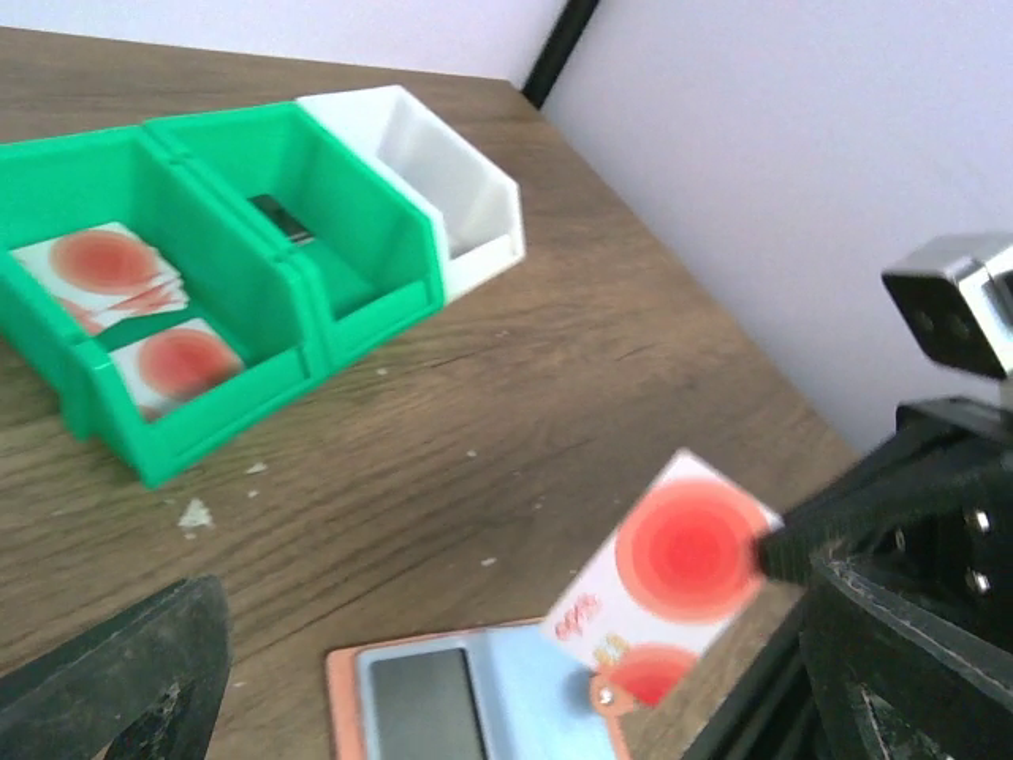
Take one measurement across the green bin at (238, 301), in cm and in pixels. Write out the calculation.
Physical span ≈ 18.7 cm
Edge pixels: (40, 140), (243, 428)
Apparent span = √((243 - 40)² + (428 - 140)²) = 352 px
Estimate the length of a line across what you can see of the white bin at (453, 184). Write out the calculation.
Physical span ≈ 18.8 cm
Edge pixels: (369, 90), (504, 272)
Apparent span = √((504 - 369)² + (272 - 90)²) = 227 px
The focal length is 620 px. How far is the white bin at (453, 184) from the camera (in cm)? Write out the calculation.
Depth = focal length · physical span / apparent span = 620 · 18.8 / 227 = 51.3 cm
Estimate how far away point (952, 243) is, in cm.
19.9
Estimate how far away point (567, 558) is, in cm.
41.4
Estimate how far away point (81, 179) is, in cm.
35.0
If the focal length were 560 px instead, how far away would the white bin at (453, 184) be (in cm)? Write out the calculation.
Depth = focal length · physical span / apparent span = 560 · 18.8 / 227 = 46.4 cm
